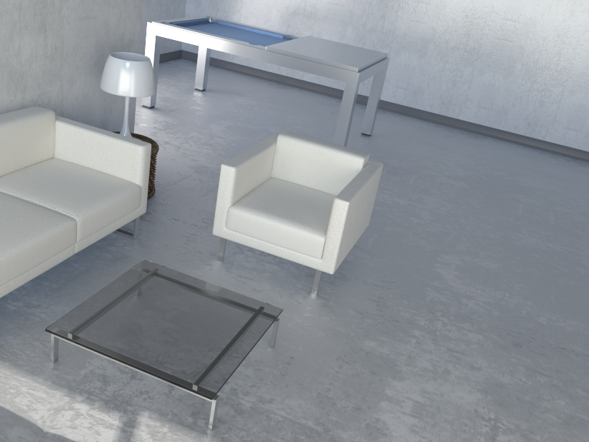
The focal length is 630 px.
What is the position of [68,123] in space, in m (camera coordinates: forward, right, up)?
(3.67, -1.32, 0.57)

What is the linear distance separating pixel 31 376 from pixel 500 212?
3915mm

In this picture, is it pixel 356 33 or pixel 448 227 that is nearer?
pixel 448 227

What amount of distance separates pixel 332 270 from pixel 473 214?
208 cm

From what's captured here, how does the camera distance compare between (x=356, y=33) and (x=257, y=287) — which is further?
(x=356, y=33)

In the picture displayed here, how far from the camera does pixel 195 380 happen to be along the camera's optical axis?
2.45 metres

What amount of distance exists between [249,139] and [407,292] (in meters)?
2.65

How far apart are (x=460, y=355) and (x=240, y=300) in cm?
117

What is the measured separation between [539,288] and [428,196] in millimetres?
1440

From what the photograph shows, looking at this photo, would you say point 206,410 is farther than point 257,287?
No

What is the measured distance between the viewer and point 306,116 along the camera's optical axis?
273 inches

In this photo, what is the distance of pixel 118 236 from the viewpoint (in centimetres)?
377

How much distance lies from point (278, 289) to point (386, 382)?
0.86m

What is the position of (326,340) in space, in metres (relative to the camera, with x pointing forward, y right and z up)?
(3.18, 0.16, -0.60)

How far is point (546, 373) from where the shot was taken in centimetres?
325

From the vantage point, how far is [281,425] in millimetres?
2578

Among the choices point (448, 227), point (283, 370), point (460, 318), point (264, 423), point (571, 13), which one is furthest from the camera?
point (571, 13)

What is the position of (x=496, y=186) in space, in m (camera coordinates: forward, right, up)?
(5.87, 1.87, 0.32)

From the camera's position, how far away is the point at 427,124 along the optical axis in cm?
753

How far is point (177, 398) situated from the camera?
2.61 m

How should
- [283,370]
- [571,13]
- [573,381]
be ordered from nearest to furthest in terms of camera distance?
[283,370] < [573,381] < [571,13]

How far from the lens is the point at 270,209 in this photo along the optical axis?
3.56 metres

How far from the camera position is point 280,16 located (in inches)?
311
